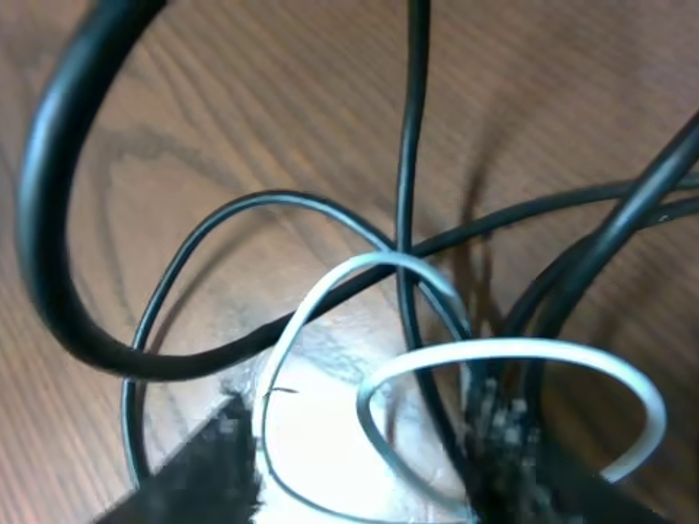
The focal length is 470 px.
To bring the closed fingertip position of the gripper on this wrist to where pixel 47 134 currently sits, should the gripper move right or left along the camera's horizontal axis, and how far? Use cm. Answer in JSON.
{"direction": "left", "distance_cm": 2.9}

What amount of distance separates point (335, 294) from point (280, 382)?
38 millimetres

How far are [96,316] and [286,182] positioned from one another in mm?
98

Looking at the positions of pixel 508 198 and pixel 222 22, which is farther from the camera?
pixel 222 22

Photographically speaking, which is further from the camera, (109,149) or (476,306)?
(109,149)

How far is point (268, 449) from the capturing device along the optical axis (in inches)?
6.18

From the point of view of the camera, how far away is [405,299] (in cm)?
13.2

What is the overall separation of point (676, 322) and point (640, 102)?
64 millimetres

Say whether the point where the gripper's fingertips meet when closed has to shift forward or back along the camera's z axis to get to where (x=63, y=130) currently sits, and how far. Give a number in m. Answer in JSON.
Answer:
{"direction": "back", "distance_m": 0.048}

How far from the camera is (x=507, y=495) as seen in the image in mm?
72

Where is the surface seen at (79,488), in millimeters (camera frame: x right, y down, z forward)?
(-104, 87, 180)

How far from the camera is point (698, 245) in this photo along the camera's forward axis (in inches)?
4.97

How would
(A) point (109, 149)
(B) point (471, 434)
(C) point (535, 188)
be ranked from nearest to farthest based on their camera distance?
(B) point (471, 434) < (C) point (535, 188) < (A) point (109, 149)

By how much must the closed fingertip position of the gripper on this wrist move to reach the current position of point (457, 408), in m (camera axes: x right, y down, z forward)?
(0.033, 0.009, 0.045)

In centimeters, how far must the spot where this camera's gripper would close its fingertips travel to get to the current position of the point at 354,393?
5.6

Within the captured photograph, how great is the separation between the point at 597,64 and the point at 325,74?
9.1 centimetres

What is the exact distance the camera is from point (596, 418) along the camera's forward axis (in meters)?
0.13

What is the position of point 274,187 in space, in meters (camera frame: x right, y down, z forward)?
(-0.028, -0.028, 0.174)

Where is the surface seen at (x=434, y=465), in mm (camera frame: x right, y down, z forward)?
(25, 60, 139)

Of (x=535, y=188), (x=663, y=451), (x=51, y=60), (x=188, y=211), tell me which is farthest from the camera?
(x=51, y=60)

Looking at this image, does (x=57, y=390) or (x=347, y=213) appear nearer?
(x=347, y=213)

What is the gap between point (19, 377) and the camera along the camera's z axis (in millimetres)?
201

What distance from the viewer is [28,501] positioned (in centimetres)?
18.7

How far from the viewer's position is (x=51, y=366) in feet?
0.64

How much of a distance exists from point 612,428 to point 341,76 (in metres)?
0.14

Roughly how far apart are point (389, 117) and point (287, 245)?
5.7 centimetres

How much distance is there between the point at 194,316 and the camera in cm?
17.6
